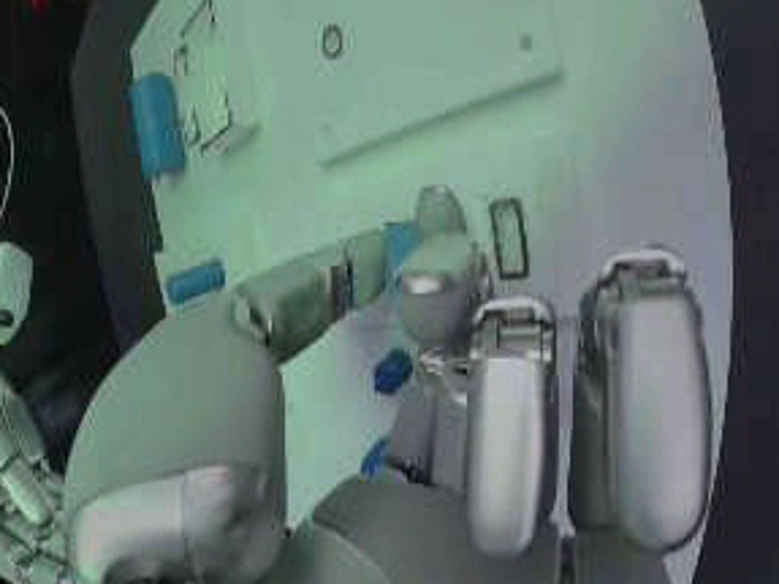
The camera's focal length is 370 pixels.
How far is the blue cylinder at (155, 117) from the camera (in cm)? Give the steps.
Physical size ~ 6.1 cm
Edges: (149, 74), (163, 171)
Size in the image = sqrt((163 - 149)**2 + (171 - 74)**2) = 98 px
Depth = focal length * physical size / size in the image = 370 * 6.1 / 98 = 23.0 cm
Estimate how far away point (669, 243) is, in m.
0.095
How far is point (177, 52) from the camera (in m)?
0.226
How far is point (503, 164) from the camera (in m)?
0.123
